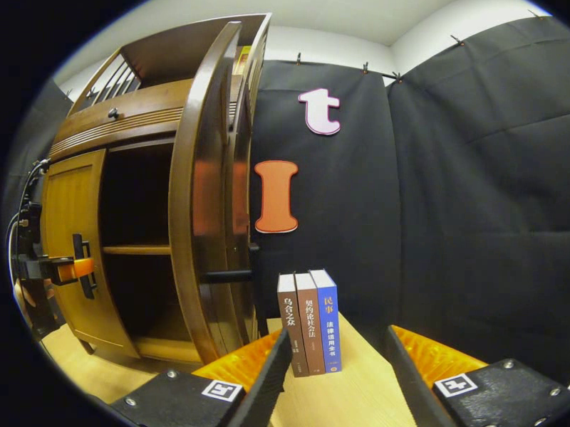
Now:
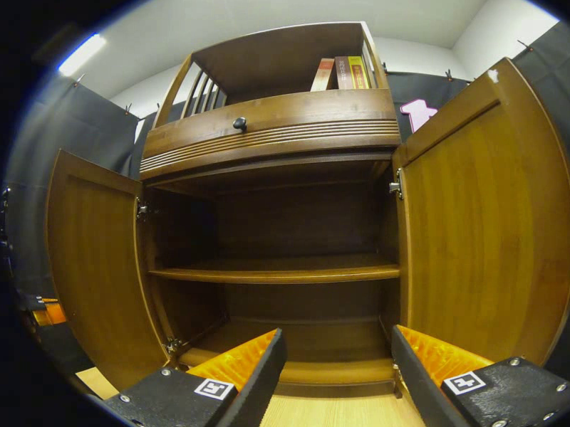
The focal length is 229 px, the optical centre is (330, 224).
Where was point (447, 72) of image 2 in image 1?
[365, 65]
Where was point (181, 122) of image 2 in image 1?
[82, 114]
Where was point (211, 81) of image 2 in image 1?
[129, 71]
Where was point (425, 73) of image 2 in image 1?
[340, 65]
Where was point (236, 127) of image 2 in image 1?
[110, 118]
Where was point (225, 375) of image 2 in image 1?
on the gripper
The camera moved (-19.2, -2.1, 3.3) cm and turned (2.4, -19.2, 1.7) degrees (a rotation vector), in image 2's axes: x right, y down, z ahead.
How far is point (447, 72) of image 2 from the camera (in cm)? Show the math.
Same point in image 1: (365, 65)
Lens distortion: too large to triangulate
Depth ≈ 98.0 cm
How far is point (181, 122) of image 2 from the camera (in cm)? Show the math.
Same point in image 1: (82, 114)
Lens distortion: too large to triangulate
Depth ≈ 40.3 cm
